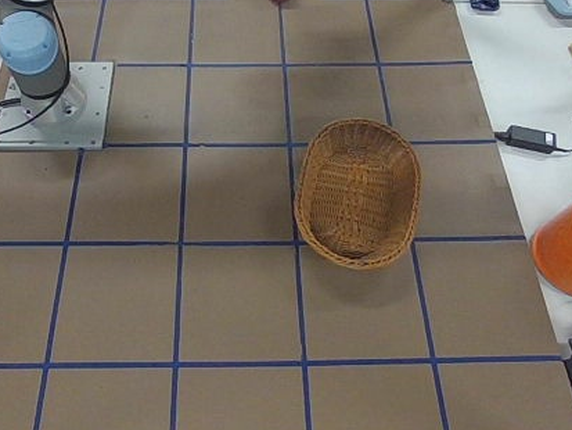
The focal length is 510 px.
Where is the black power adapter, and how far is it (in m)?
(520, 138), 1.253 m
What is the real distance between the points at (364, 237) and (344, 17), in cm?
64.3
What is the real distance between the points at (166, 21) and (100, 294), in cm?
74.7
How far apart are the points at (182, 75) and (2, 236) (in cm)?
55.8
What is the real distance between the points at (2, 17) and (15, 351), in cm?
66.8
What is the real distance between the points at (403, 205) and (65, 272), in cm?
69.9
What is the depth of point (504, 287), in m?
1.008
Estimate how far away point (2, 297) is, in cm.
100.7
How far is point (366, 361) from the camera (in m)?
0.947
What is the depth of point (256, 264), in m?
1.039
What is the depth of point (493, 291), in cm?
100.4
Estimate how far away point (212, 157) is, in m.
1.162
